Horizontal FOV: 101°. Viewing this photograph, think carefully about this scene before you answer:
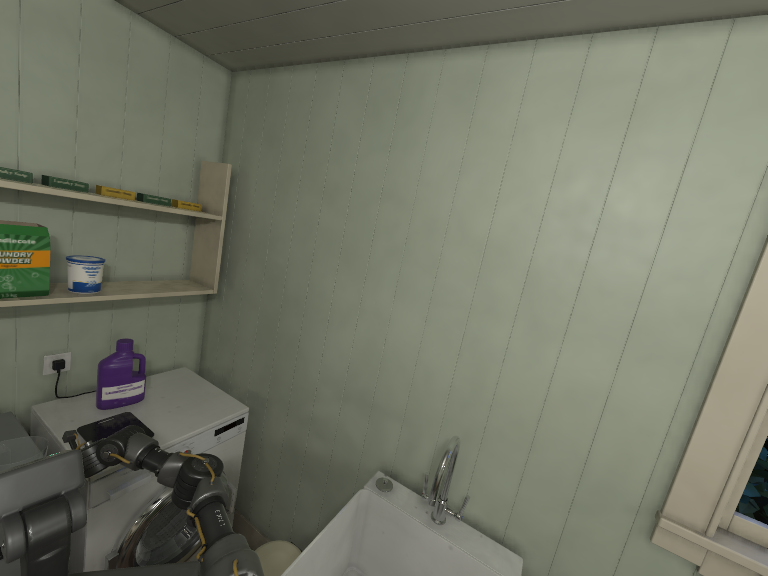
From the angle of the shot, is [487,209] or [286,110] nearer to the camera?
[487,209]

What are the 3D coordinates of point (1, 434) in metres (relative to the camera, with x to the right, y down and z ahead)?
(-1.335, 0.511, 1.105)

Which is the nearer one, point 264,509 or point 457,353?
point 457,353

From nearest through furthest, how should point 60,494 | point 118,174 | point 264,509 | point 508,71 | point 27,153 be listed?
point 60,494 → point 508,71 → point 27,153 → point 118,174 → point 264,509

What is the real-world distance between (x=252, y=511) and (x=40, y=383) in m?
1.154

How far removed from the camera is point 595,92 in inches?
35.25

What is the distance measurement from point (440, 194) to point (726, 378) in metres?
0.918

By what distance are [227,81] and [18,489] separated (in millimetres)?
1829

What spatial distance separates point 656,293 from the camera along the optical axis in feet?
2.790

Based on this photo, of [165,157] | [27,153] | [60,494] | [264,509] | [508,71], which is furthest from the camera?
[264,509]

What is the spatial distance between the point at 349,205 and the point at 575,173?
0.807 metres

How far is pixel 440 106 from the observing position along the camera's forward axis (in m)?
1.113

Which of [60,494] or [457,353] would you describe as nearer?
[60,494]

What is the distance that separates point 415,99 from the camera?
115.7cm

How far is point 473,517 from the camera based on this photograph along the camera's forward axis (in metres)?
1.122

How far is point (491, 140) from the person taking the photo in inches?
40.79

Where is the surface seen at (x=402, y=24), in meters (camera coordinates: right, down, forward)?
(0.059, -0.846, 1.016)

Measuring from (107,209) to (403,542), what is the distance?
5.758 feet

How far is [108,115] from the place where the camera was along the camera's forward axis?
127.1 cm

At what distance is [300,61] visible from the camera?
1.386m

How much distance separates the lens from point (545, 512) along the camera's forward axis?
1.008m

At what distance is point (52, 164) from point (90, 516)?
4.086 ft

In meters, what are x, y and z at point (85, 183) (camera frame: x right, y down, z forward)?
(-1.127, -0.395, 1.195)
